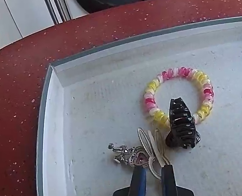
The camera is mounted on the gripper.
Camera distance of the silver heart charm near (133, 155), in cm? ~15.7 centimetres.
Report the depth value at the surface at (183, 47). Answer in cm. ~22.7 centimetres.
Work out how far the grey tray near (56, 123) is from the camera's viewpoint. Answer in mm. ~191 millimetres.
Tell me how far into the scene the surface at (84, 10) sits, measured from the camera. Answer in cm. ~93.8 centimetres.
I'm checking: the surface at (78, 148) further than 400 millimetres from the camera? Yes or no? No.
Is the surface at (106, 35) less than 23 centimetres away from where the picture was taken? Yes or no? No.
